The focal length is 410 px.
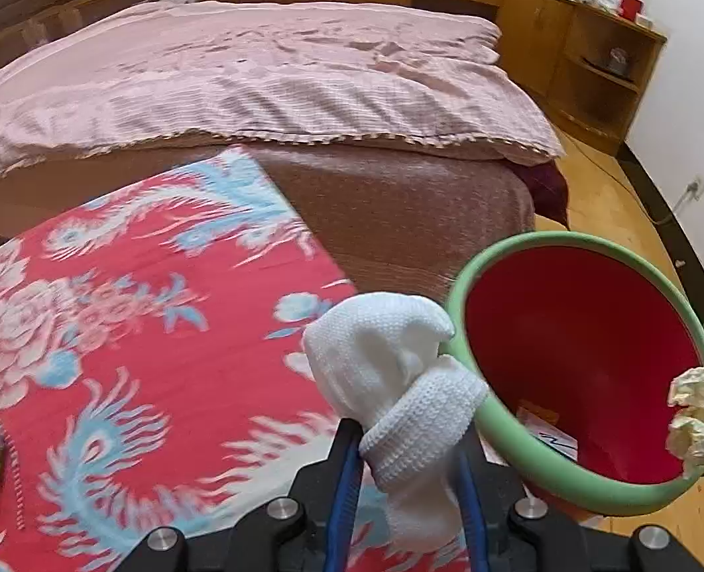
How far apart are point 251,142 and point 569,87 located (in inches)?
87.11

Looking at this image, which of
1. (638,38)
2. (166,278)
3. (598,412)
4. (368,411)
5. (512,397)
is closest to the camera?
(368,411)

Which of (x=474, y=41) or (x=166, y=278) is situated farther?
(x=474, y=41)

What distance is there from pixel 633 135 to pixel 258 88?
1988 millimetres

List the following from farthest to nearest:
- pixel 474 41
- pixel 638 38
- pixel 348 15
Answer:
pixel 638 38 > pixel 348 15 > pixel 474 41

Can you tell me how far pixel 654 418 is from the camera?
0.290 meters

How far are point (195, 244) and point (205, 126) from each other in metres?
0.459

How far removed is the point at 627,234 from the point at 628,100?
1010 mm

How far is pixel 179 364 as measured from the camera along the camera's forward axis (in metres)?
0.207

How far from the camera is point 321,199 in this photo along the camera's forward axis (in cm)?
63.9

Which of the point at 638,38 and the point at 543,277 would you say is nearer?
the point at 543,277

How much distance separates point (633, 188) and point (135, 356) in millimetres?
2136

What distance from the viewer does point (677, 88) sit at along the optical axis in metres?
1.251

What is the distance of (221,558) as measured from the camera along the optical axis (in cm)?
6.4

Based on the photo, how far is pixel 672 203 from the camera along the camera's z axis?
50.54 inches

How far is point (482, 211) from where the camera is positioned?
0.604 meters

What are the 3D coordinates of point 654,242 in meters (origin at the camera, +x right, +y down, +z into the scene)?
(1.209, -0.212, 1.318)

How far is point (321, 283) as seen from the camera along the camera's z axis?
0.253 meters

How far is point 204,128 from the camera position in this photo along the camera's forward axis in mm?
635

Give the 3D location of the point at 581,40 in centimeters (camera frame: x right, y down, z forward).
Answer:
(126.1, -150.5, 180.1)

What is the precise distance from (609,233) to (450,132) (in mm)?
1101

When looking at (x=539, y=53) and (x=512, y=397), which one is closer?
(x=512, y=397)

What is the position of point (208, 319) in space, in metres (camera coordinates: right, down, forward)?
(-0.085, 0.018, 0.230)
